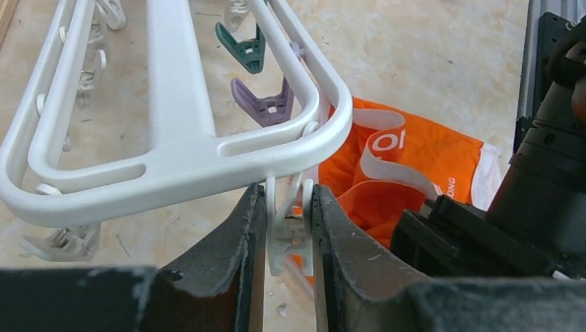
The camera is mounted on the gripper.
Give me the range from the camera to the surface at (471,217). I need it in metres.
0.217 metres from the camera.

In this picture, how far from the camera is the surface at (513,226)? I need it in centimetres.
21.1 centimetres or so.

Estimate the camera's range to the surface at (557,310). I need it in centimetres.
The camera is 3.2 centimetres from the surface at (557,310).

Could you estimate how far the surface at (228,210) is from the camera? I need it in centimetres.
About 32.9 centimetres from the camera.

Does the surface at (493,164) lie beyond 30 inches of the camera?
no

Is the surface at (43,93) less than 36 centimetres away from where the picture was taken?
yes

